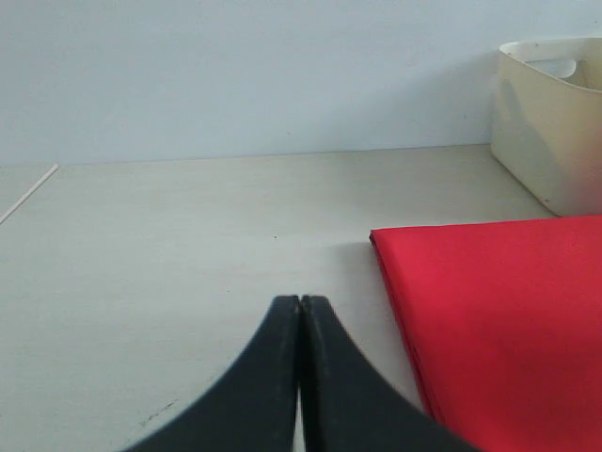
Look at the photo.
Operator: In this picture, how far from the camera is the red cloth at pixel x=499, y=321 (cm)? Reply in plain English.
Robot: Along the camera's viewing axis, the red cloth at pixel x=499, y=321 is 34.9 cm out.
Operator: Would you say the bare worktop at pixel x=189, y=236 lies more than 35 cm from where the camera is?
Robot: yep
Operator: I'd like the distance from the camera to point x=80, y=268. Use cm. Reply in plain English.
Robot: The distance from the camera to point x=80, y=268 is 47.7 cm.
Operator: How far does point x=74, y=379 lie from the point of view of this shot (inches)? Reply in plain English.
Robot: Point x=74, y=379 has a depth from the camera of 13.9 in.
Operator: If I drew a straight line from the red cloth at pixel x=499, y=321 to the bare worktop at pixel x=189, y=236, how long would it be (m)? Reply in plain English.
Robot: A string stretched from the red cloth at pixel x=499, y=321 to the bare worktop at pixel x=189, y=236 would measure 0.325 m.
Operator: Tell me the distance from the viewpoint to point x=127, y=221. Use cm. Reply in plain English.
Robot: From the lens, point x=127, y=221 is about 55.5 cm away.
